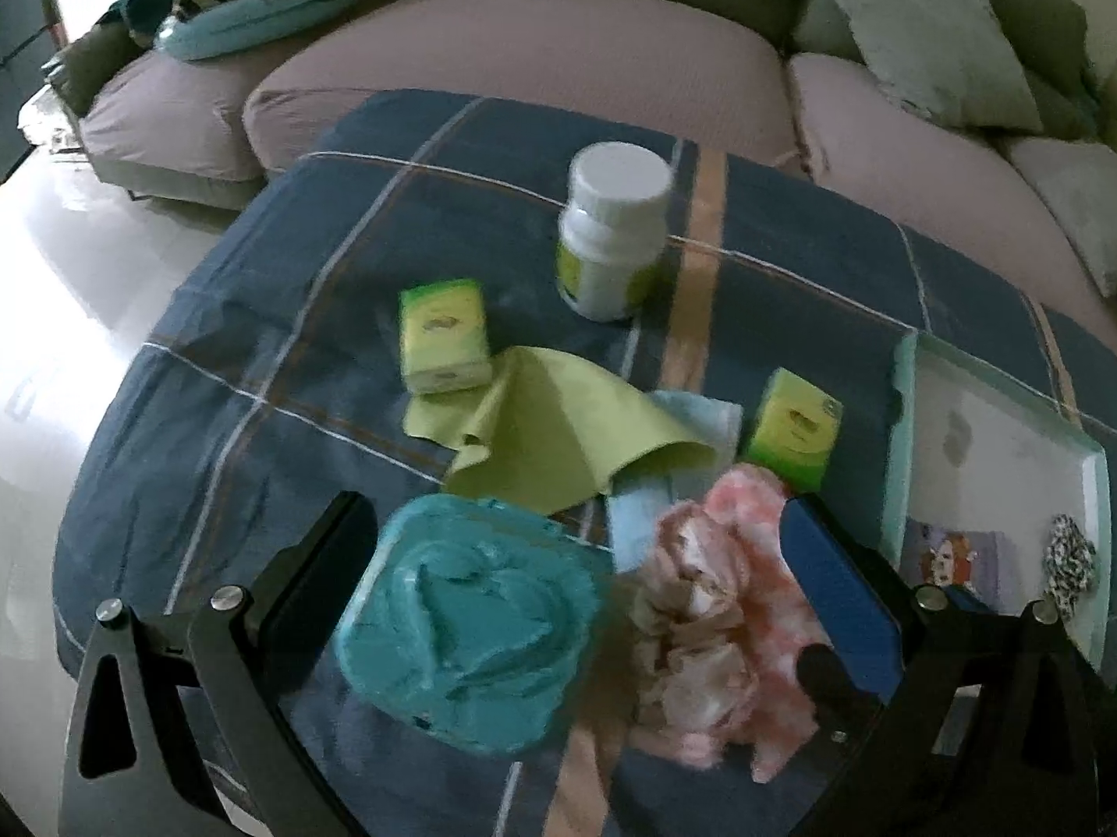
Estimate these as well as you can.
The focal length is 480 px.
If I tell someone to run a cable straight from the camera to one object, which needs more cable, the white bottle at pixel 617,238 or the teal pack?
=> the white bottle
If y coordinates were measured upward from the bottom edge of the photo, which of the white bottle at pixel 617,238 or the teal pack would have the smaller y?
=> the teal pack
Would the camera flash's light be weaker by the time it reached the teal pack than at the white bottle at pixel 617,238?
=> no
